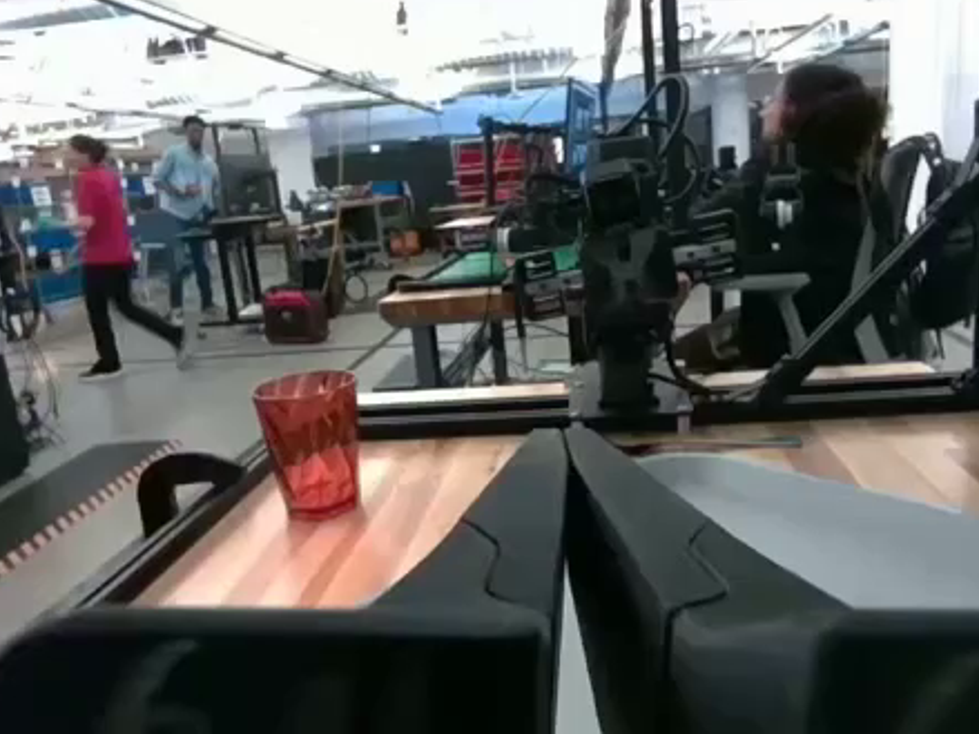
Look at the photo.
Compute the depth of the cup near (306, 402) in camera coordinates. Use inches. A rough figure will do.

Approx. 24 inches

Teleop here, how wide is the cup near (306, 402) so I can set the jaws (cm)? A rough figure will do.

Approx. 7 centimeters

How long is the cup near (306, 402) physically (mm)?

Approx. 131 millimeters

